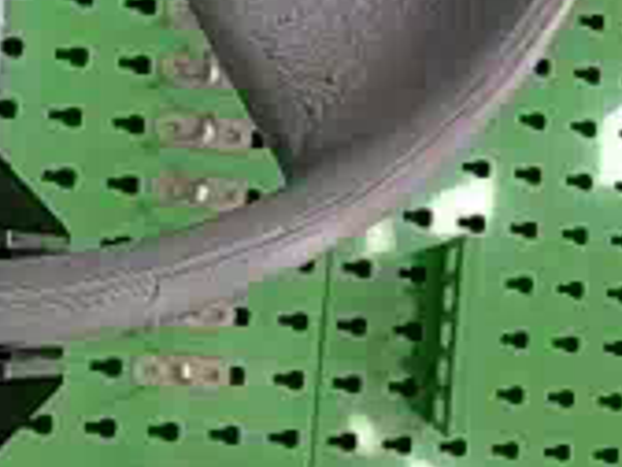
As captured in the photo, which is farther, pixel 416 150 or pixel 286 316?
pixel 286 316

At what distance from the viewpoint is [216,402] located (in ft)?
2.192

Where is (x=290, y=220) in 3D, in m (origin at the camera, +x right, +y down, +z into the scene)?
(-0.003, -0.002, 0.140)

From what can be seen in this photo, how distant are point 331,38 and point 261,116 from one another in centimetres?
2.1

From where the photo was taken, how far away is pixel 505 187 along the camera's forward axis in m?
0.712

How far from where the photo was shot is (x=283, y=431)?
0.681 metres

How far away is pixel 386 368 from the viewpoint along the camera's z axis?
2.251 feet

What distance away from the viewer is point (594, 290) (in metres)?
0.712

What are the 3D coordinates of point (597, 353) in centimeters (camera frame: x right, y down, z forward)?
(26.4, 11.0, 70.8)

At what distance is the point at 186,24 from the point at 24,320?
597mm

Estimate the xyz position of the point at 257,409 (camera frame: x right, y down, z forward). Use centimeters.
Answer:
(-4.4, 14.9, 67.1)

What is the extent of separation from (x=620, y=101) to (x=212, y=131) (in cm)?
37.2

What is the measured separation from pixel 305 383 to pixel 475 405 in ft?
0.502

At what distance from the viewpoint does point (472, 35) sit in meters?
0.161

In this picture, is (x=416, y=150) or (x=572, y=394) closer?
(x=416, y=150)

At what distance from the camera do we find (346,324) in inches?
27.36

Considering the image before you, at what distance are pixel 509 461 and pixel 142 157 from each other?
410 mm

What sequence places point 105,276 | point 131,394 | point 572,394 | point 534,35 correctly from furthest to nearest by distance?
point 572,394
point 131,394
point 534,35
point 105,276

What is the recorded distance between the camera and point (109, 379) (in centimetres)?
65.9

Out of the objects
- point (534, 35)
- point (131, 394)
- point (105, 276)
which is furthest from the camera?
point (131, 394)

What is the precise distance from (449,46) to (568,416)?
0.610 m

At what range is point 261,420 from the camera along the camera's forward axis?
670 millimetres

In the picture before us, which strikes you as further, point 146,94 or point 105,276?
point 146,94
